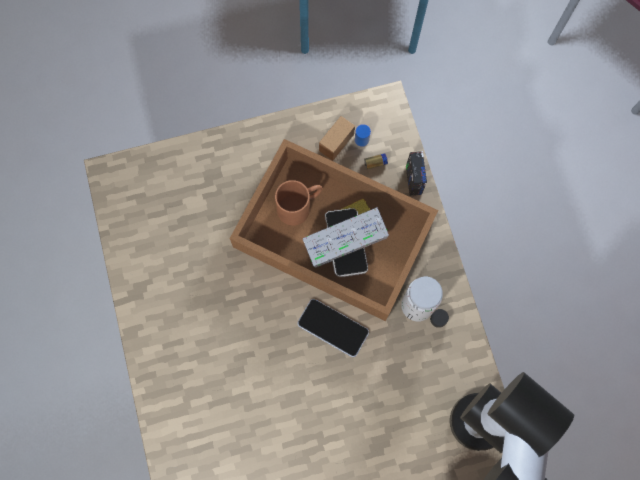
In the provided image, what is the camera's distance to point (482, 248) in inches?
101.23

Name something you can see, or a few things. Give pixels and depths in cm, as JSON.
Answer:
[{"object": "box", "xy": [336, 138], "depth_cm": 177.9}]

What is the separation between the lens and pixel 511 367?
2.466 metres

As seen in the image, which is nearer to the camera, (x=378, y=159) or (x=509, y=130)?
(x=378, y=159)

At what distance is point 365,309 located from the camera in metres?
1.703

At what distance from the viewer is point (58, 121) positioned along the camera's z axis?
2.683m

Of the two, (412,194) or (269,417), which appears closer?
(269,417)

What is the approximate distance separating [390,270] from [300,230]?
0.223 meters

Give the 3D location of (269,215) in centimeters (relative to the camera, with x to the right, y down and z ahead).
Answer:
(-11.5, -5.6, 178.1)

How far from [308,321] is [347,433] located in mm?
252

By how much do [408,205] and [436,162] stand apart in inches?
37.88

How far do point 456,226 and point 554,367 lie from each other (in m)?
0.547

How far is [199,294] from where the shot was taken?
68.21 inches

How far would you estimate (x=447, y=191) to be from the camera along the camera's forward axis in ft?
8.610

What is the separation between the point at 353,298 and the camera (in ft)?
5.439

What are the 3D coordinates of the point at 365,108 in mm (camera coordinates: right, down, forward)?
(108, -313, 1858)

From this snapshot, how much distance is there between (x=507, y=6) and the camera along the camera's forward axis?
2.818m

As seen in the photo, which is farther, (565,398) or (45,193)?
(45,193)
